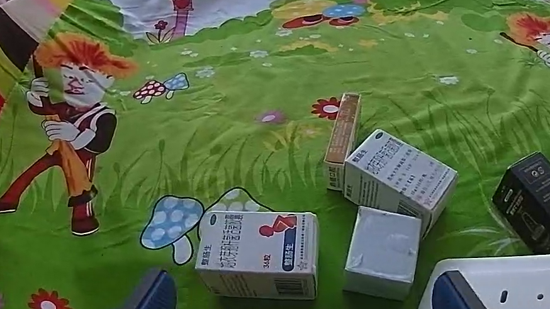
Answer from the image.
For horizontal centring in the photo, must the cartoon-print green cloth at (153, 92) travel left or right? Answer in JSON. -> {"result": "right"}
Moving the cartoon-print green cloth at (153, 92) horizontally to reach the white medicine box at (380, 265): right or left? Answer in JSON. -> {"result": "right"}
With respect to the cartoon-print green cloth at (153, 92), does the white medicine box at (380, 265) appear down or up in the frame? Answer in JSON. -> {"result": "down"}
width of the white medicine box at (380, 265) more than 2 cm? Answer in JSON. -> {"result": true}
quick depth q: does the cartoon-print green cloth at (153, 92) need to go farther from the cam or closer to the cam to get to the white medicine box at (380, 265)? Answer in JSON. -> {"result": "closer"}
